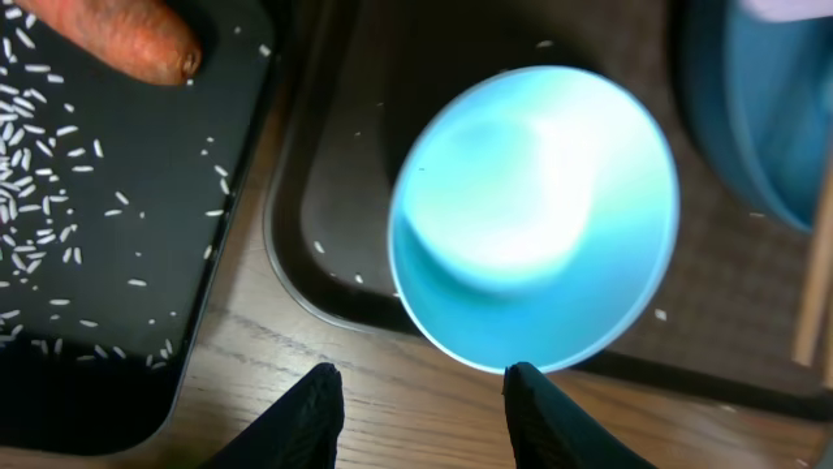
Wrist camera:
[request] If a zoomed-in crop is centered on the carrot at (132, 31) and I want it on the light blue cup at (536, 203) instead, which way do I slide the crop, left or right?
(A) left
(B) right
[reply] B
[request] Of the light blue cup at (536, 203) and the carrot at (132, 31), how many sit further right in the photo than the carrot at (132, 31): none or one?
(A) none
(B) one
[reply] B
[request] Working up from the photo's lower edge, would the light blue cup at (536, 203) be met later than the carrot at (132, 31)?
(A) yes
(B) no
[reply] B
